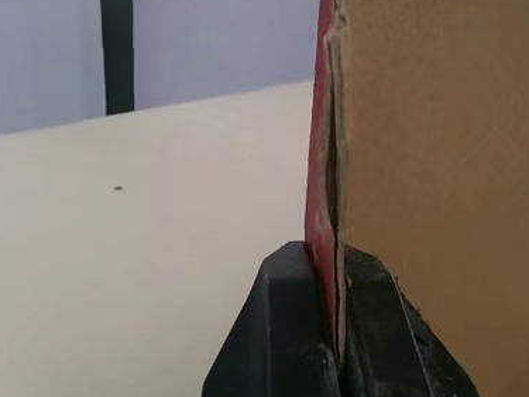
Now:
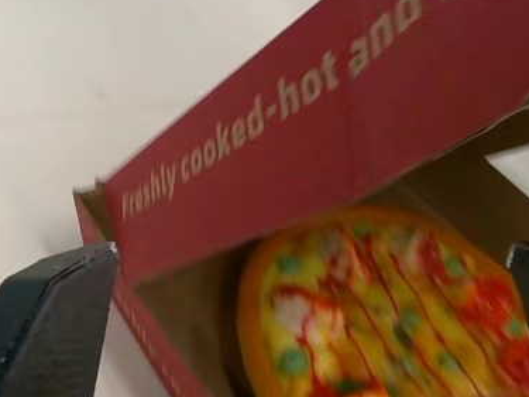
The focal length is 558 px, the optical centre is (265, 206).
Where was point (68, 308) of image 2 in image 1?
on the gripper
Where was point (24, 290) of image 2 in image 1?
on the gripper
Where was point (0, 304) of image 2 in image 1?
on the gripper
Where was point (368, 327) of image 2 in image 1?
out of view
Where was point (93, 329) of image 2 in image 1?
on the gripper
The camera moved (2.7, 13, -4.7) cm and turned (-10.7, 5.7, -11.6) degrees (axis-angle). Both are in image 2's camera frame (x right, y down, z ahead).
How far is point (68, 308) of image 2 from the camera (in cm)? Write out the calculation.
Same point in image 1: it moves with the camera, so can't triangulate
Depth ≈ 7.8 cm
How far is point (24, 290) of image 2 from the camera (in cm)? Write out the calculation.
Same point in image 1: it moves with the camera, so can't triangulate
Depth ≈ 7.4 cm
